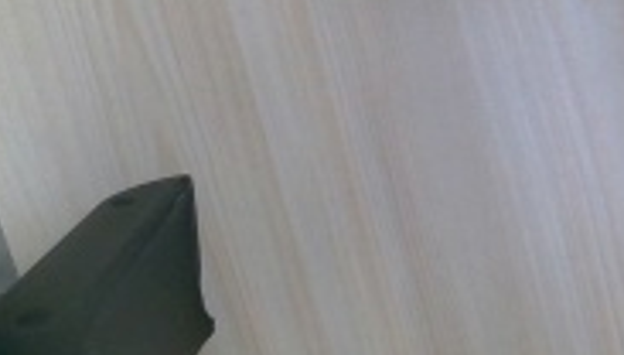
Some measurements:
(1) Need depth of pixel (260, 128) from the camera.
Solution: Approximately 11.3 inches
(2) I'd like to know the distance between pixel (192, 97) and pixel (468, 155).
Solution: Approximately 4.2 inches
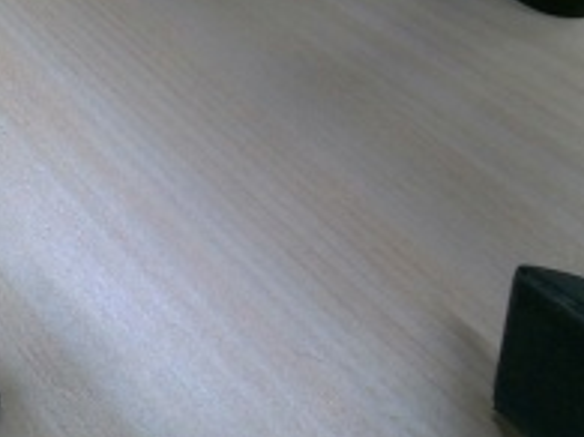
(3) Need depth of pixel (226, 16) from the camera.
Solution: Approximately 5.8 inches
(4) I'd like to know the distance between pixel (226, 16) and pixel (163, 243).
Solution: Approximately 2.3 inches
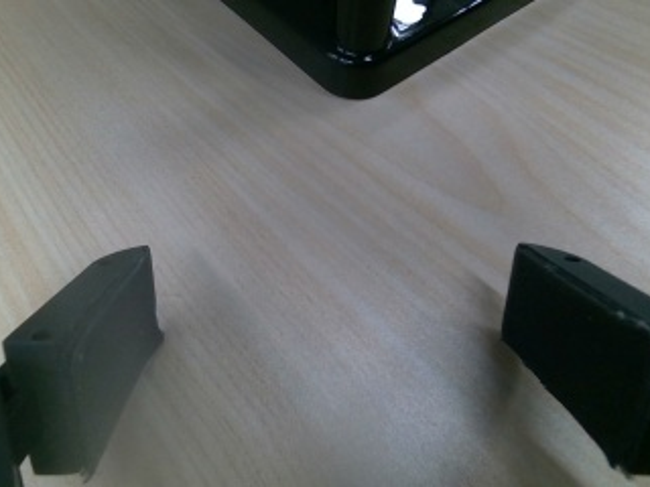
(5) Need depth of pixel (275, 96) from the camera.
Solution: Approximately 5.4 inches
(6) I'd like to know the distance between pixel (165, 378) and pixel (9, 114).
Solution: Approximately 3.9 inches
